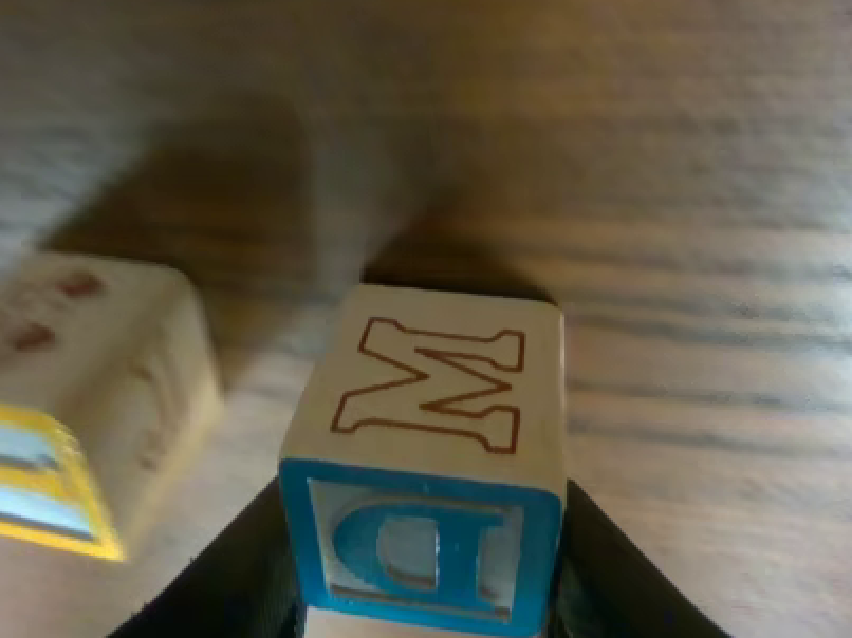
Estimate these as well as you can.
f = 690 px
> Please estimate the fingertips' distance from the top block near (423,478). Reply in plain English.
The straight-line distance between the gripper tips and the top block near (423,478) is 2.6 centimeters.
